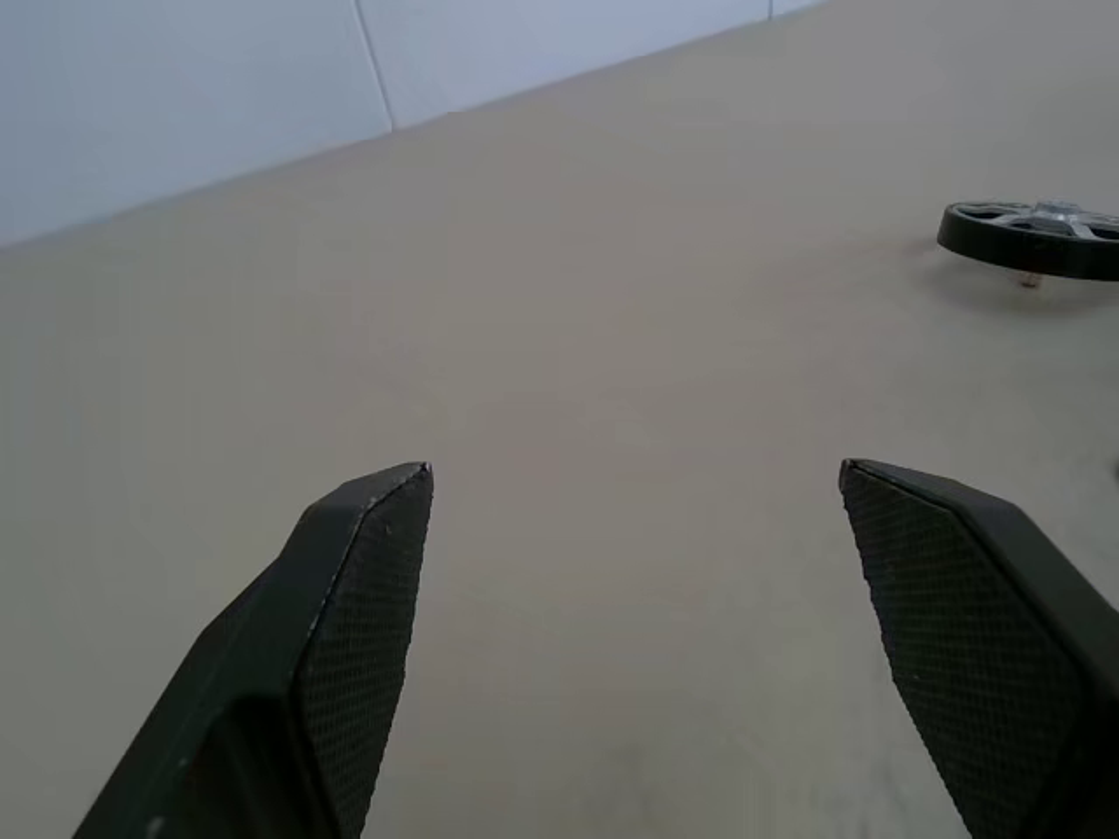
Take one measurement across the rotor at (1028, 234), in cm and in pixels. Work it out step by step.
Real size ≈ 3.2 cm
Endpoints: (1028, 203), (1028, 285)
Apparent size = 285 - 203 = 82 px
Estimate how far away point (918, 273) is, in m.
0.288
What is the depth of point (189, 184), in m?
0.543
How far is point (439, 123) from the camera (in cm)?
57.3
